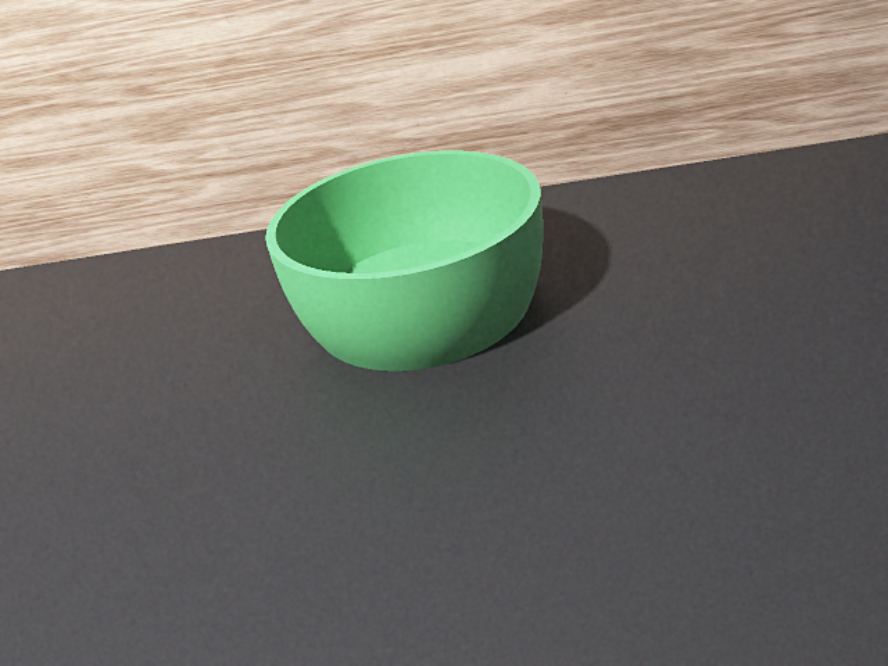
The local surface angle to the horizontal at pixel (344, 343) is 76 deg.
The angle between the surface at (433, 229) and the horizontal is 73 deg.
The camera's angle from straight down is 56 deg.
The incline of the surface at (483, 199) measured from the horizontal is 84 deg.
